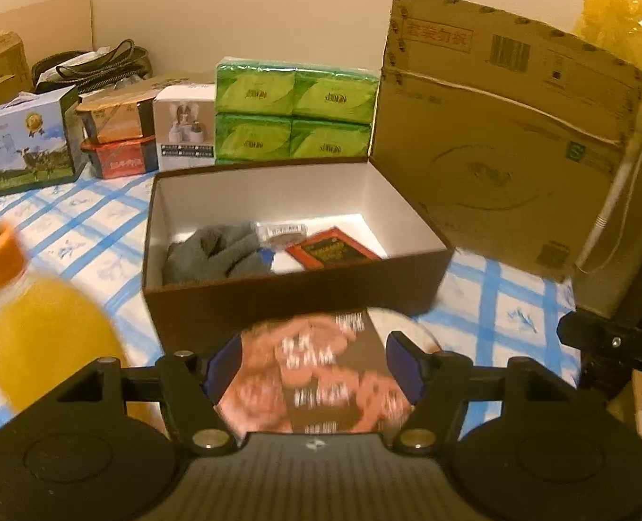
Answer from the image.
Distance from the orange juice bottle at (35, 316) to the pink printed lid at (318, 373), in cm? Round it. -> Just about 22 centimeters.
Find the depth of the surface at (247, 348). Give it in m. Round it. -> About 0.30 meters.
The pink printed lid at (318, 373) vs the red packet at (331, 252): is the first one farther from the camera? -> no
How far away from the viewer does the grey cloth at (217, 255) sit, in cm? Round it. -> Around 47 centimeters.
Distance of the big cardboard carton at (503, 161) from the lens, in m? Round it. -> Somewhere near 0.46 meters.
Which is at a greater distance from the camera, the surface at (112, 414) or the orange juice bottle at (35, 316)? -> The orange juice bottle at (35, 316) sits farther back.
